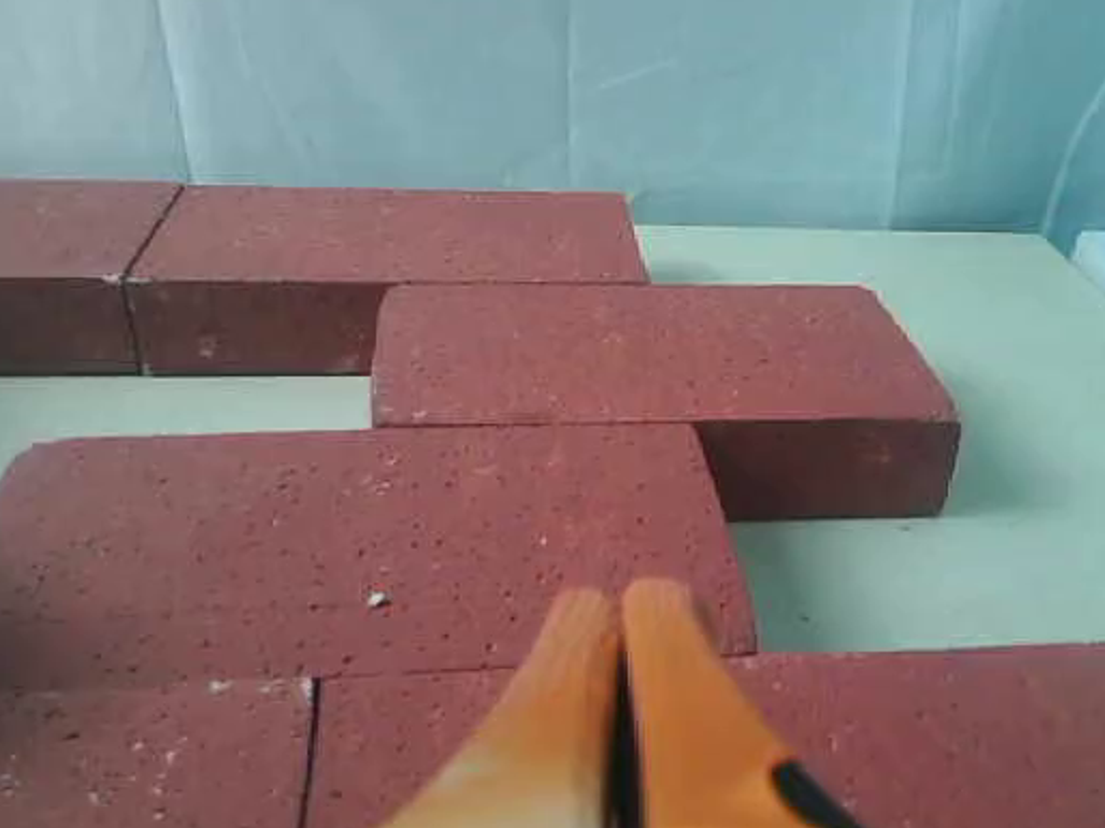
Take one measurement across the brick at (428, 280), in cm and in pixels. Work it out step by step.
Actual span: about 23.0 cm
Endpoints: (132, 280), (646, 280)
Span in the image = 646 - 132 = 514 px
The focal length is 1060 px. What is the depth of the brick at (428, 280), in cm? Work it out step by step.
Depth = focal length * actual span / span in the image = 1060 * 23.0 / 514 = 47.4 cm
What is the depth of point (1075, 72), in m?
0.670
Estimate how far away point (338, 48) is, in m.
0.640
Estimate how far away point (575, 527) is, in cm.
34.9
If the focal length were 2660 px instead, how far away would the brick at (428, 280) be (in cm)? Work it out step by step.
Depth = focal length * actual span / span in the image = 2660 * 23.0 / 514 = 119.0 cm
